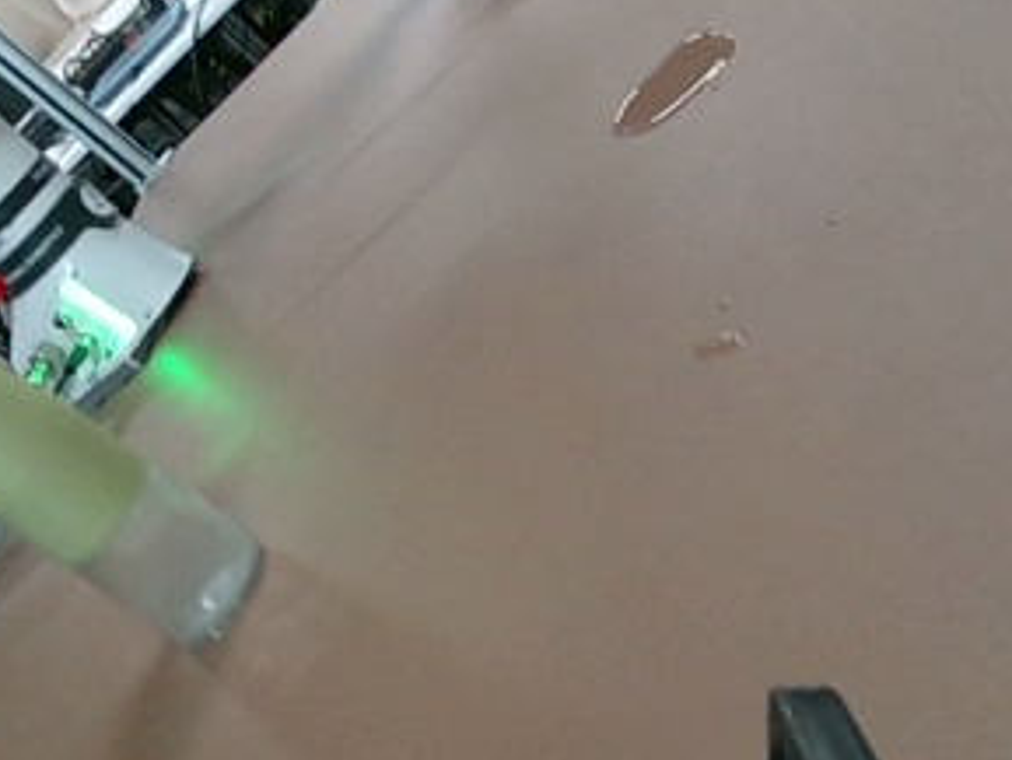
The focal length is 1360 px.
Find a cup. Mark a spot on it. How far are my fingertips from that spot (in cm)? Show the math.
Where the fingertips would meet: pixel (374, 706), depth ≈ 16.4 cm
Cup: pixel (40, 467), depth ≈ 69.8 cm
Ahead = object depth - fingertip depth = 69.8 - 16.4 = 53.4 cm
Right of the fingertips ≈ -20.8 cm
Down from the fingertips ≈ 7.2 cm
Distance = sqrt(ahead^2 + right^2 + down^2) = sqrt(53.4^2 + (-20.8)^2 + 7.2^2) = 57.8 cm
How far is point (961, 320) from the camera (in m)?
0.47
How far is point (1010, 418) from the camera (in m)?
0.42
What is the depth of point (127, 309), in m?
1.26
